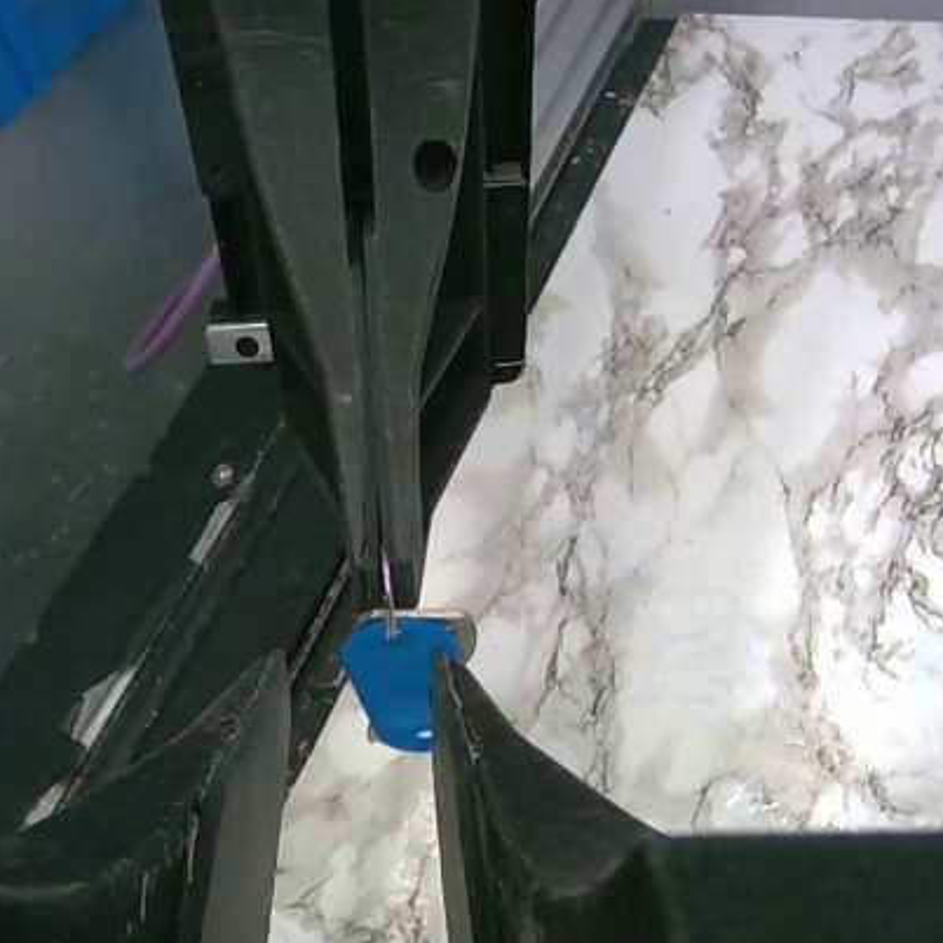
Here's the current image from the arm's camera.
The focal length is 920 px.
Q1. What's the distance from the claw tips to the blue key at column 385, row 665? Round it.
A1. 0.02 m.

